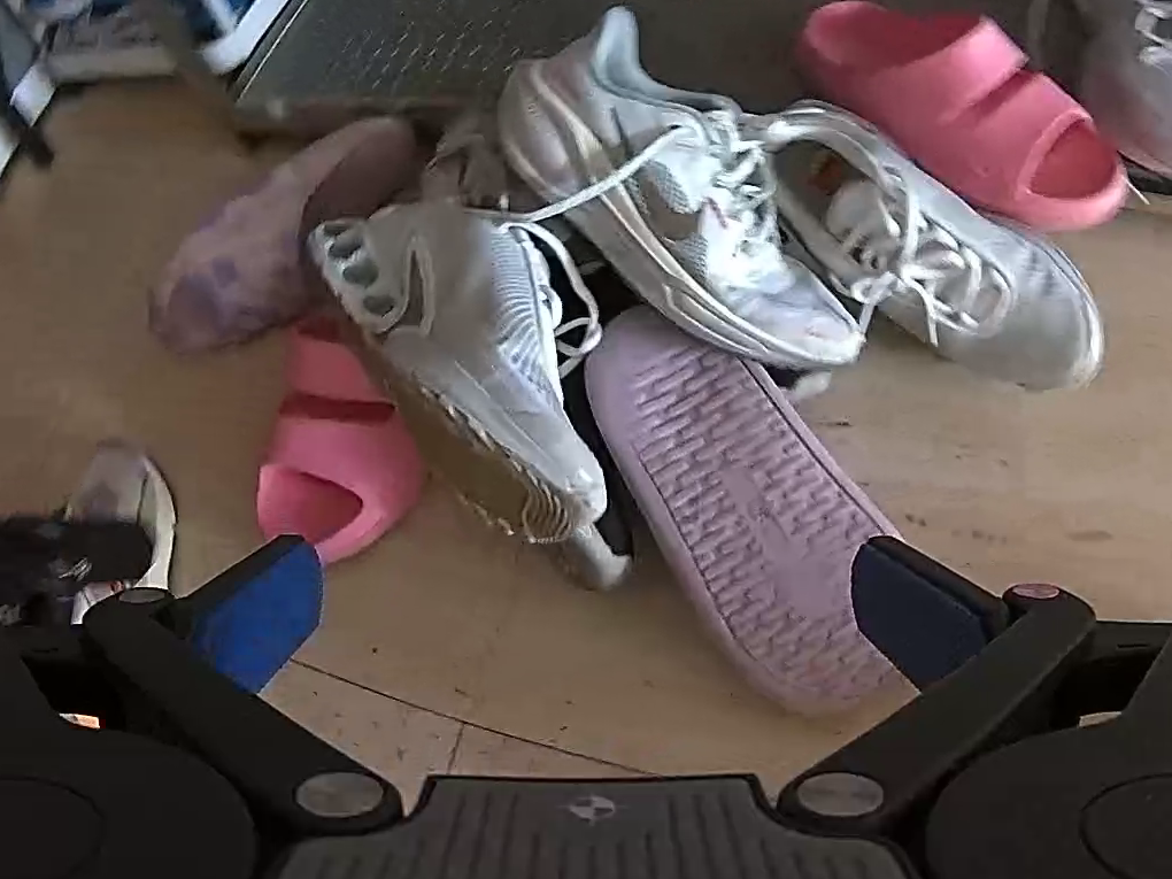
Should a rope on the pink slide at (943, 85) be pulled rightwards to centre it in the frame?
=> No.
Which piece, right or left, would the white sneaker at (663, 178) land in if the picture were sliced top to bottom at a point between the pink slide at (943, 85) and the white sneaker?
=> Left.
